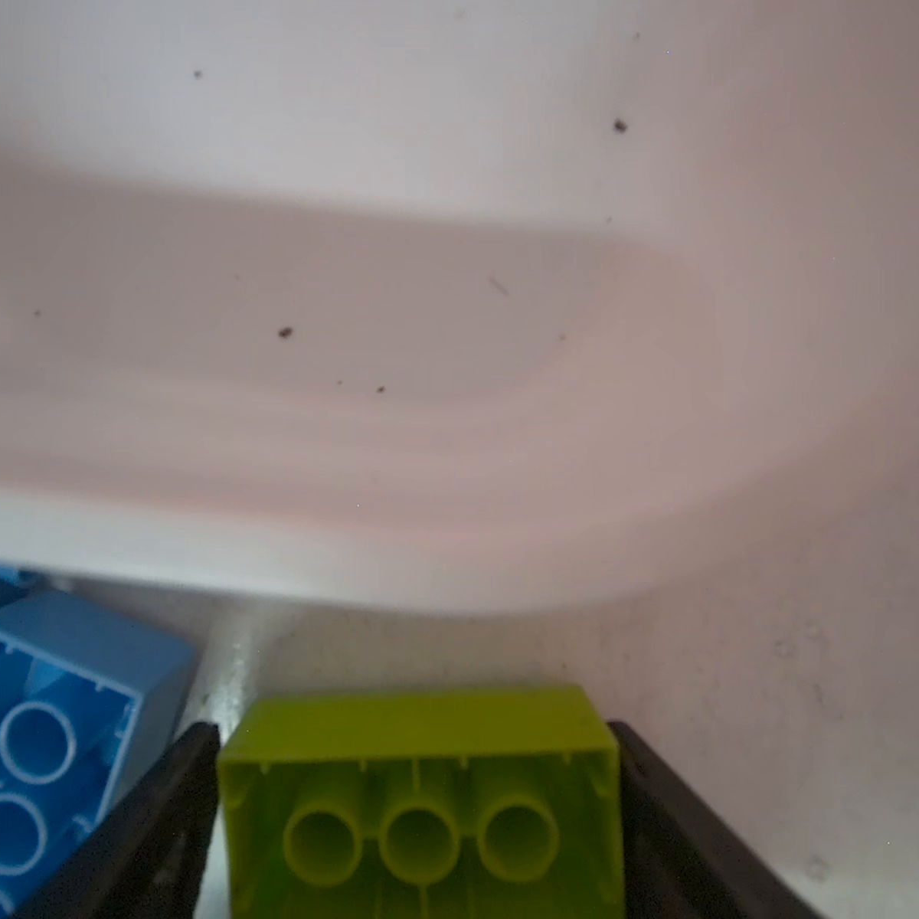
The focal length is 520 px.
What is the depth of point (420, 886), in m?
0.082
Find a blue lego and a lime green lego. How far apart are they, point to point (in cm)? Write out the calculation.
Blue lego: at (69, 681), depth ≈ 9.4 cm
Lime green lego: at (426, 806), depth ≈ 7.9 cm
Difference across the image ≈ 6.5 cm
Depth difference = 9.4 - 7.9 = 1.5 cm
Distance = sqrt(difference across the image^2 + depth difference^2) = sqrt(6.5^2 + 1.5^2) = 6.7 cm
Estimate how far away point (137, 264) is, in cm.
10.0
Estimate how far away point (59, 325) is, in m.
0.100
